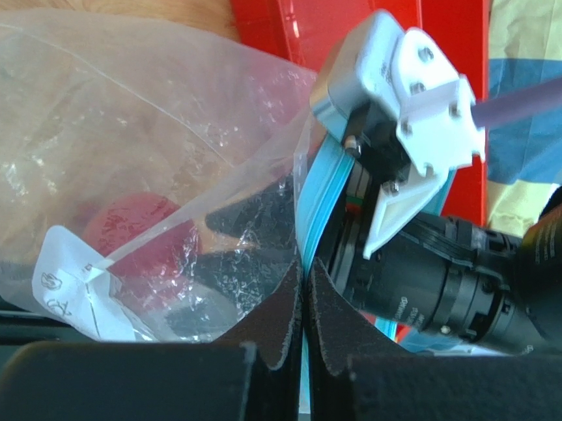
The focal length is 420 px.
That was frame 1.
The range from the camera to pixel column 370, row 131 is 124 mm.
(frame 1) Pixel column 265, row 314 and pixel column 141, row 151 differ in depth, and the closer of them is pixel column 265, row 314.
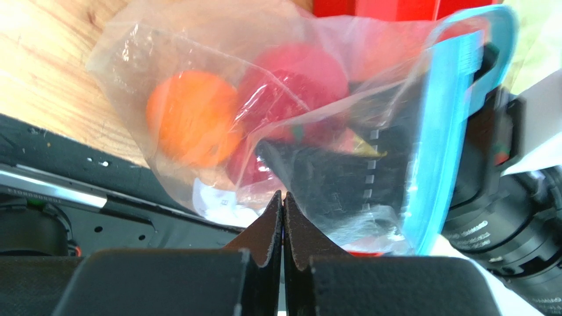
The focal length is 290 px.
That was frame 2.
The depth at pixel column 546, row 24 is 465 mm.
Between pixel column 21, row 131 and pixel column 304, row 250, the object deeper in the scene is pixel column 21, row 131.
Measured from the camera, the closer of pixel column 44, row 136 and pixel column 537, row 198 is pixel column 537, row 198.
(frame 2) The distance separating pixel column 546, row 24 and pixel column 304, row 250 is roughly 625 mm.
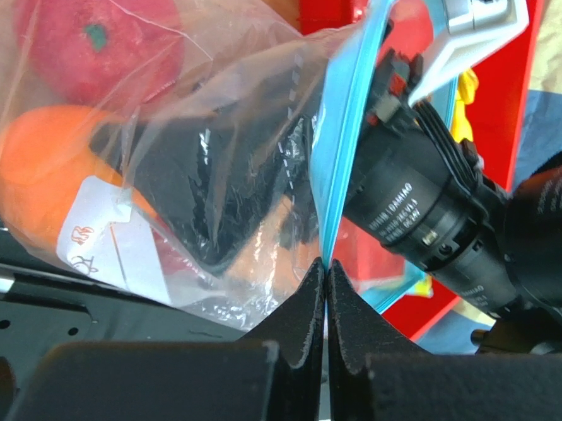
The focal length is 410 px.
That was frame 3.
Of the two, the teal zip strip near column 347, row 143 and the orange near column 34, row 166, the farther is the orange.
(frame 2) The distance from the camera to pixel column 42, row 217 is 202 mm.
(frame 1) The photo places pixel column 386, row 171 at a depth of 141 mm.
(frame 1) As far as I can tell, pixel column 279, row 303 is 101 mm from the camera.
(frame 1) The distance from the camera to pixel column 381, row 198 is 157 mm.
